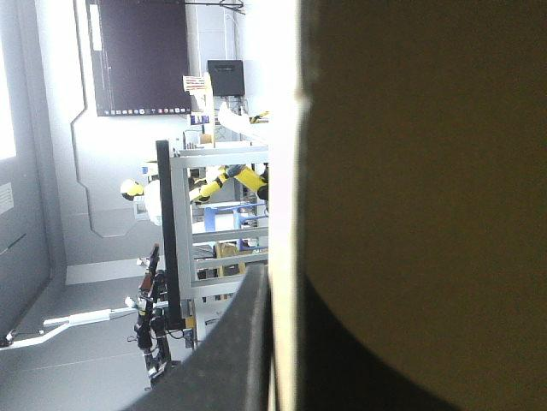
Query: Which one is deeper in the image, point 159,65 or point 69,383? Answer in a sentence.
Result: I'd go with point 159,65.
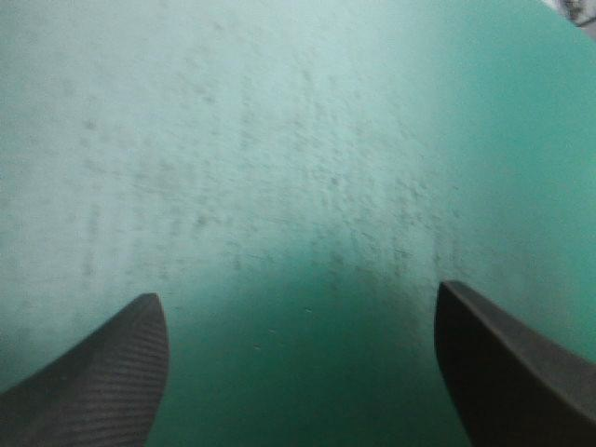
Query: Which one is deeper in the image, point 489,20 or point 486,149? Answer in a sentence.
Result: I'd go with point 489,20.
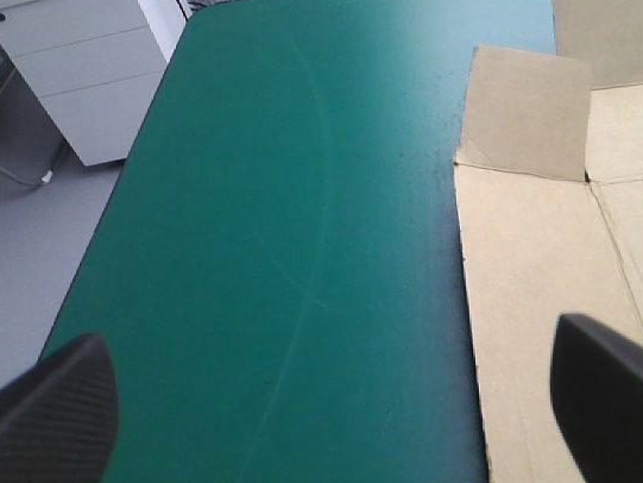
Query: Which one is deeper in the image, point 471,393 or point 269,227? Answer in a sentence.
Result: I'd go with point 269,227.
